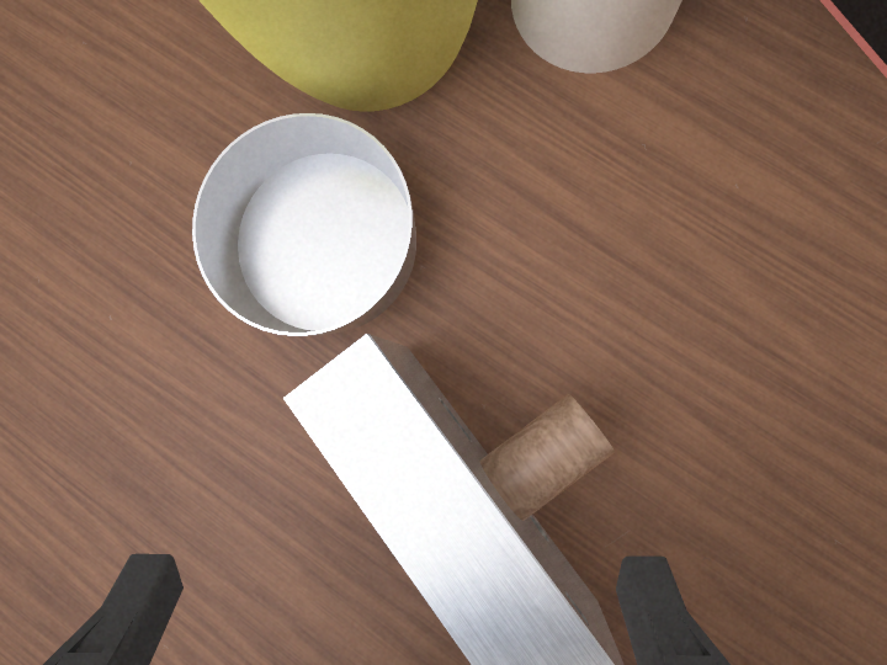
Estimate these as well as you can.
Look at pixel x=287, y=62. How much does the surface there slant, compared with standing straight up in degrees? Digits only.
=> 4
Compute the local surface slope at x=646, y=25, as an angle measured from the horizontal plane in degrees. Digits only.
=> 90
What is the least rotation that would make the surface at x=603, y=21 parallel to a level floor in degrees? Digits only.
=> 90
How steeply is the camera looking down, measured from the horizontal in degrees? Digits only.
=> 83
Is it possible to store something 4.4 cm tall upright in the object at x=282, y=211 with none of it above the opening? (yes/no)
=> no
